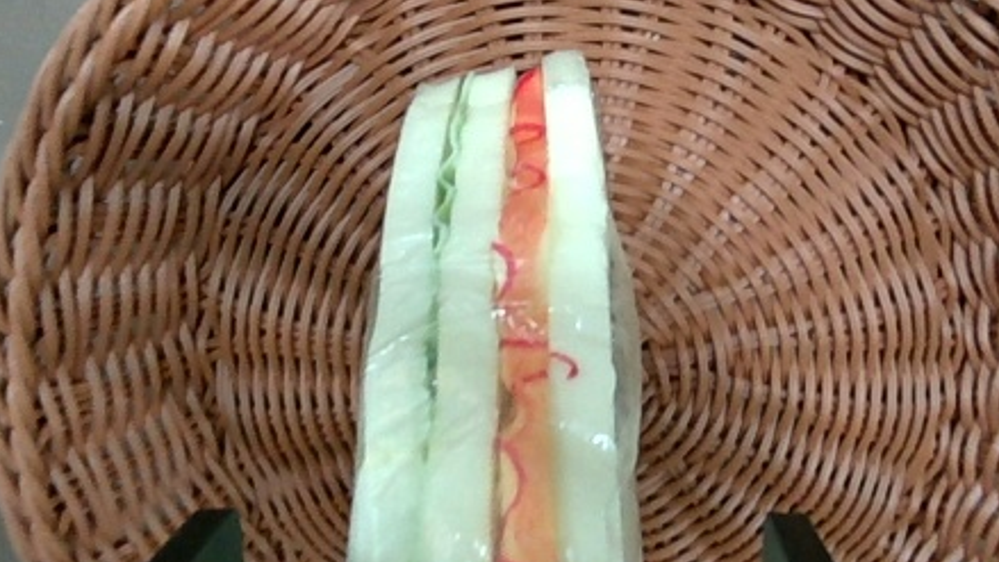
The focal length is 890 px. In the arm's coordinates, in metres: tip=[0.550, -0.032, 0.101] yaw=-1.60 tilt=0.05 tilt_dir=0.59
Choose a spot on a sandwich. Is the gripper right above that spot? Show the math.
Sandwich: at (504, 437)
Spot straight below the gripper: (509, 526)
Gap right in the picture ~ -0.001 m
Gap up in the picture ~ 0.018 m
Picture right, in the arm's axes = (cos(yaw), sin(yaw)) = (cos(-1.60), sin(-1.60)) = (-0.029, -1.000)
Picture up, in the arm's axes = (-sin(yaw), cos(yaw)) = (1.000, -0.029)
Move = gap right * picture right + gap up * picture up = -0.001 * (-0.029, -1.000) + 0.018 * (1.000, -0.029) = (0.018, 0.000) m
New position = tip + move = (0.550, -0.032) + (0.018, 0.000) = (0.568, -0.032) m
Length of the move = sqrt(0.018**2 + 0.000**2) = 0.018 m
Lined up (within 0.02 m)? 0.018 < 0.02, so yes
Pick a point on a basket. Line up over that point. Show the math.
Basket: at (913, 139)
Spot straight below the gripper: (509, 526)
Gap right in the picture ~ 0.104 m
Gap up in the picture ~ 0.069 m
Picture right, in the arm's axes = (cos(yaw), sin(yaw)) = (cos(-1.60), sin(-1.60)) = (-0.029, -1.000)
Picture up, in the arm's axes = (-sin(yaw), cos(yaw)) = (1.000, -0.029)
Move = gap right * picture right + gap up * picture up = 0.104 * (-0.029, -1.000) + 0.069 * (1.000, -0.029) = (0.066, -0.106) m
New position = tip + move = (0.550, -0.032) + (0.066, -0.106) = (0.616, -0.138) m
Length of the move = sqrt(0.066**2 + (-0.106)**2) = 0.125 m
Lined up to begin with (within 0.02 m)? 0.125 >= 0.02, so no
